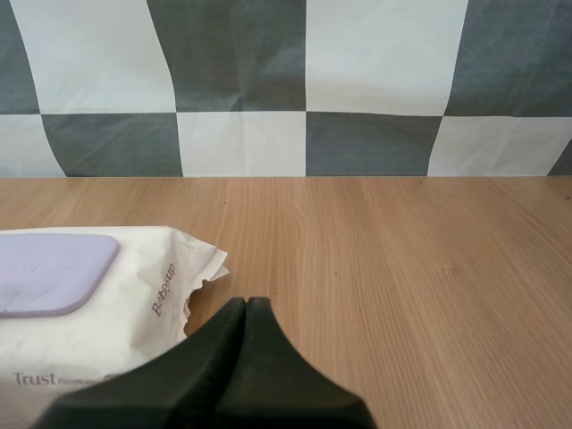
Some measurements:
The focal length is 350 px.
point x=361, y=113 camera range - 39.7 centimetres
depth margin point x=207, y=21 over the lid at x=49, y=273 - 14.8 centimetres
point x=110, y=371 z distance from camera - 16.4 centimetres
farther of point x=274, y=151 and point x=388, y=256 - point x=274, y=151
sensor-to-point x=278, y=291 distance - 27.9 centimetres
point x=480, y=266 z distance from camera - 30.3 centimetres
